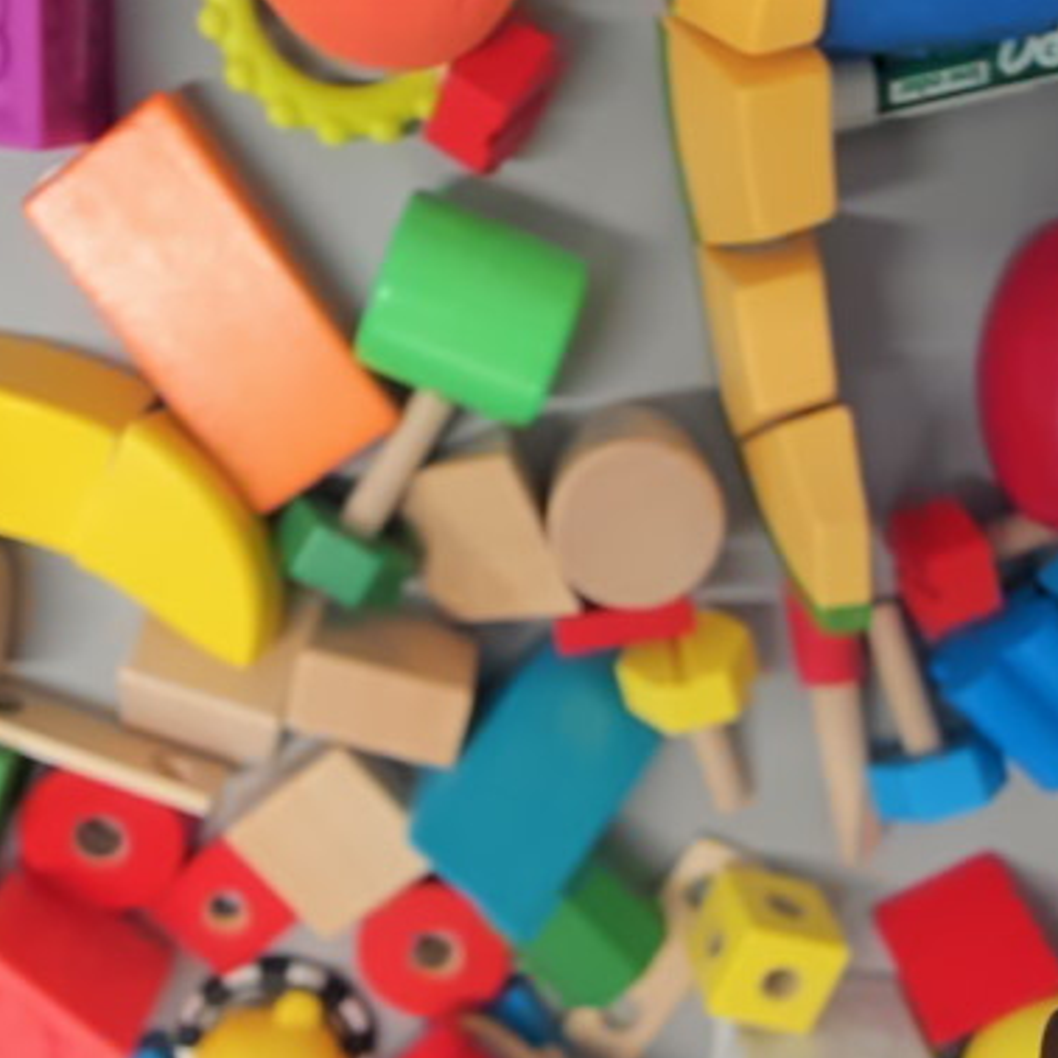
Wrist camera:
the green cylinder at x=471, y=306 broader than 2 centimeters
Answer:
yep
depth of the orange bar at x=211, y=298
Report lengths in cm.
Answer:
approx. 33.9 centimeters
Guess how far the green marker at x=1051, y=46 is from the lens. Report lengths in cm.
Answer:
approx. 32.7 centimeters
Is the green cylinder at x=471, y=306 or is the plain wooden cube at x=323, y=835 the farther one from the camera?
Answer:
the plain wooden cube
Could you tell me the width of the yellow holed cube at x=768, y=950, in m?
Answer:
approx. 0.042 meters
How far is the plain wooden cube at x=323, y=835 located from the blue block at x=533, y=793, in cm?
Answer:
approx. 6.6 centimeters
